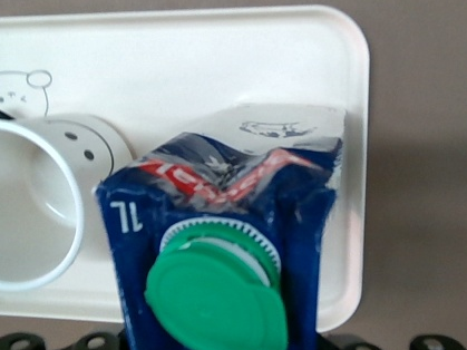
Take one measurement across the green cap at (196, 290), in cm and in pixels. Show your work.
Actual size ≈ 3.0 cm
Edges: (145, 295), (278, 284)
Size in pixels = √((278 − 145)² + (295 − 284)²) = 133 px
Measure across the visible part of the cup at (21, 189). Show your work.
Actual size ≈ 9.7 cm
Edges: (11, 290), (29, 118)
Size in pixels = √((29 − 11)² + (290 − 118)²) = 173 px
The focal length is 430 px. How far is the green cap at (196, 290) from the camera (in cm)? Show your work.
Distance from the camera = focal length × actual size / size in pixels = 430 × 3.0 / 133 = 9.7 cm
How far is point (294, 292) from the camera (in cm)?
9.2
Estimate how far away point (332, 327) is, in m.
0.30
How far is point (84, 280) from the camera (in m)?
0.33
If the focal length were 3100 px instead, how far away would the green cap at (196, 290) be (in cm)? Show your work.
Distance from the camera = focal length × actual size / size in pixels = 3100 × 3.0 / 133 = 69.9 cm
